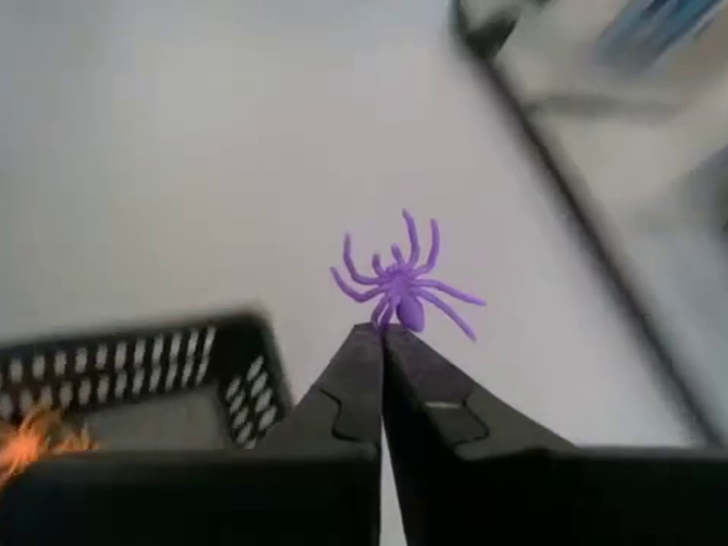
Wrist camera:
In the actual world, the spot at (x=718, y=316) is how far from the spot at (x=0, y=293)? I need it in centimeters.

232.4 cm

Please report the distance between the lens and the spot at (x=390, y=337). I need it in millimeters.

97 mm

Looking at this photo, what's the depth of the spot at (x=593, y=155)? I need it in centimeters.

218.7 cm

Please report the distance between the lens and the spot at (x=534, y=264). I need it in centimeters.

36.5 cm

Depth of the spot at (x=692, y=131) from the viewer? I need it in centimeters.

275.3 cm

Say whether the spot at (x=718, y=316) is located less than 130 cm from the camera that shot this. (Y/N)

N

